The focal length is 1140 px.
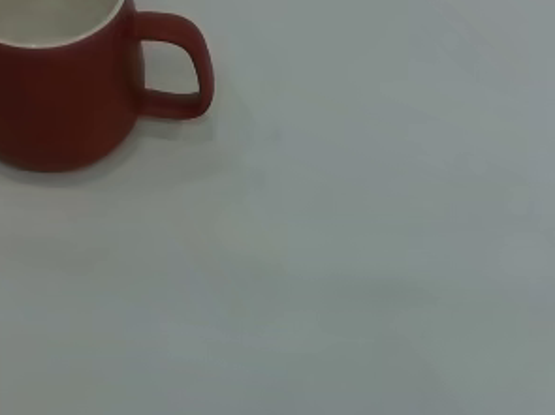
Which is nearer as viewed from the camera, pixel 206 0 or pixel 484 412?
pixel 484 412

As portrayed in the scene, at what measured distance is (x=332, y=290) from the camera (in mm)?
543

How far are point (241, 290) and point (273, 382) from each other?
5.0 centimetres

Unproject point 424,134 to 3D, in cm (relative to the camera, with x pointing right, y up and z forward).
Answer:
(7.7, 3.8, 60.4)

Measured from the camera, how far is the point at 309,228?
563mm

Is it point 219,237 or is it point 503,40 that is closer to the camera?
point 219,237

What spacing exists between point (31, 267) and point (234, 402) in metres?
0.12

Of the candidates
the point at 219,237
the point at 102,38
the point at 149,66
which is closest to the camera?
the point at 102,38

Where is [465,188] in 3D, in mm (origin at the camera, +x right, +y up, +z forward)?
(96, 9, 586)

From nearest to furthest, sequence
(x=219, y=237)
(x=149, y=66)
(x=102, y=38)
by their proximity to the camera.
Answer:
1. (x=102, y=38)
2. (x=219, y=237)
3. (x=149, y=66)

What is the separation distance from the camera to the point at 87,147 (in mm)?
550

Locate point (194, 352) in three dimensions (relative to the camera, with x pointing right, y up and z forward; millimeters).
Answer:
(-38, -66, 518)

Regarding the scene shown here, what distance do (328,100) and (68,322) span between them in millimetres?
187

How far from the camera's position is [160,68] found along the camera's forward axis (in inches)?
24.07

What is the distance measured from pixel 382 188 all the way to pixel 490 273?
69mm

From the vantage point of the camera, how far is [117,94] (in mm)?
539

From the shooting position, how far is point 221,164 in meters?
0.58

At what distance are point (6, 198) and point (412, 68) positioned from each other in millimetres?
228

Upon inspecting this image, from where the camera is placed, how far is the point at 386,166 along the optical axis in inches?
23.20

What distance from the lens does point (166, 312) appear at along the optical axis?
0.53 meters

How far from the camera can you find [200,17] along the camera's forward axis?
0.64m

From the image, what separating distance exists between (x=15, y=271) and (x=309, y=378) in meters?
0.14

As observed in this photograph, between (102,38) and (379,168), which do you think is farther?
(379,168)
